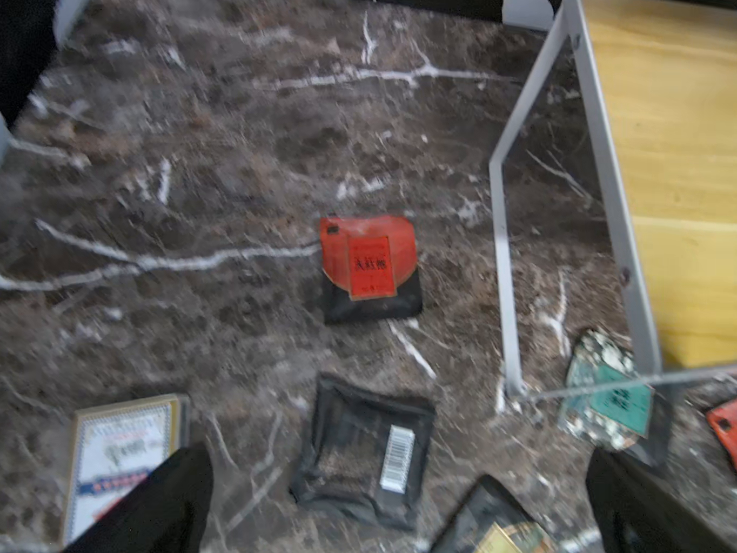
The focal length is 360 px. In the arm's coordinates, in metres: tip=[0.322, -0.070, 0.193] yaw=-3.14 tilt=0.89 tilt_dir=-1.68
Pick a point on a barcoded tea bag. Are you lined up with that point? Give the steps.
Barcoded tea bag: pixel (369, 453)
Where the gripper would land if it went straight down: (379, 447)
Error right in the picture ≈ -0.006 m
Error up in the picture ≈ -0.004 m
Picture right, in the arm's axes = (cos(yaw), sin(yaw)) = (cos(-3.14), sin(-3.14)) = (-1.000, -0.002)
Picture up, in the arm's axes = (-sin(yaw), cos(yaw)) = (0.002, -1.000)
Move = error right × picture right + error up × picture up = -0.006 × (-1.000, -0.002) + (-0.004) × (0.002, -1.000) = (0.006, 0.004) m
Goal = tip + move = (0.322, -0.070) + (0.006, 0.004) = (0.328, -0.066) m
Length of the move = √(0.006² + 0.004²) = 0.007 m
Lined up (within 0.02 m)? 0.007 < 0.02, so yes
